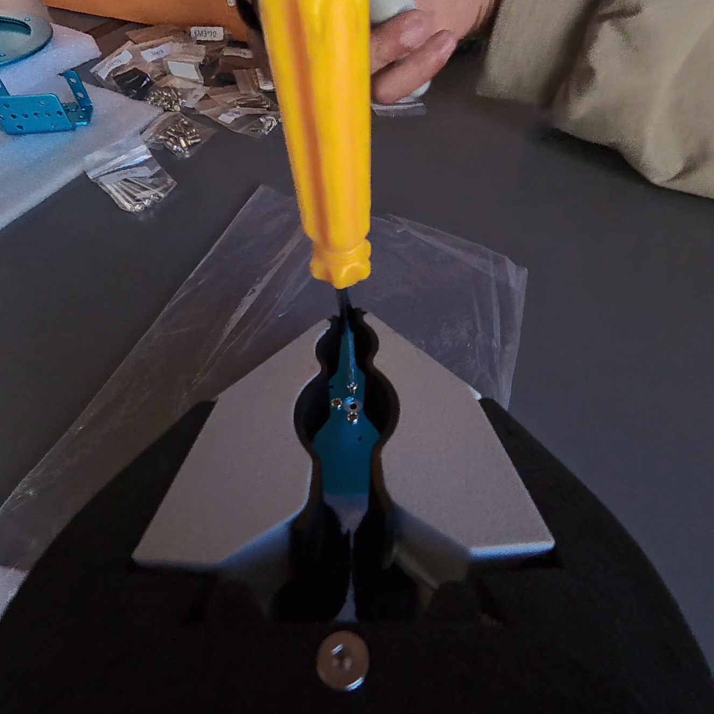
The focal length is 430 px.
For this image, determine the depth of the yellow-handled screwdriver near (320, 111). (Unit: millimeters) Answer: Looking through the camera, the yellow-handled screwdriver near (320, 111) is about 74 millimeters away.
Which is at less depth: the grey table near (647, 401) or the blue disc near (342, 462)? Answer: Out of the grey table near (647, 401) and the blue disc near (342, 462), closest to the camera is the blue disc.
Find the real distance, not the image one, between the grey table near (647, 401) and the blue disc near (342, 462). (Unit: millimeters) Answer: The segment joining the grey table near (647, 401) and the blue disc near (342, 462) has a length of 142 millimeters.
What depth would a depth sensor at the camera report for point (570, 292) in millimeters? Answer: The camera sees point (570, 292) at a depth of 235 millimeters.
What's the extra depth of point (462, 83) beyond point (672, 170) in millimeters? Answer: The depth offset of point (462, 83) relative to point (672, 170) is 86 millimeters.
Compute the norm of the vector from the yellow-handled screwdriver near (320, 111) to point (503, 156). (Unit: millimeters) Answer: The direct distance between the yellow-handled screwdriver near (320, 111) and point (503, 156) works out to 270 millimeters.
